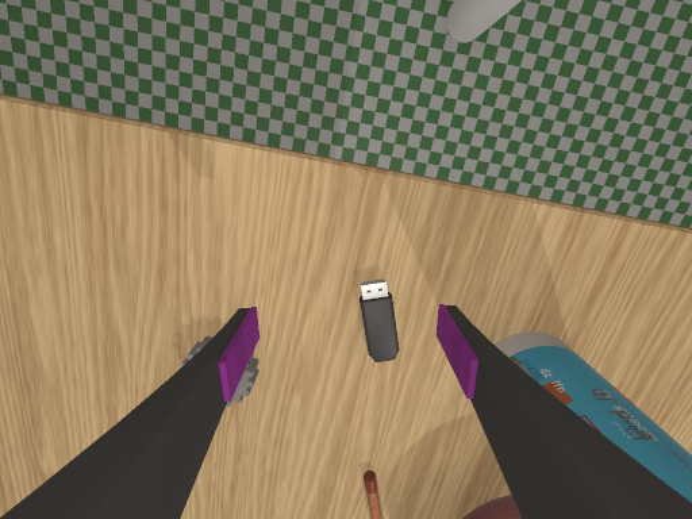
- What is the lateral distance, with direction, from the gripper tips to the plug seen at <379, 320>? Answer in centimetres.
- right by 1.8 cm
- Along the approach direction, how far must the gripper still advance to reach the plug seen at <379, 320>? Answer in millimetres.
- 47 mm
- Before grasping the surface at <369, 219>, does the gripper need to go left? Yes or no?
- no
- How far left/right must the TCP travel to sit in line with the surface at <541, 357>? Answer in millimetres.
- right by 102 mm
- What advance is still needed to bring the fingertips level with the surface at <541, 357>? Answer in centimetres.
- 3.2 cm
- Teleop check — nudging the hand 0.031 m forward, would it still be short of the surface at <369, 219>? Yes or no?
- yes
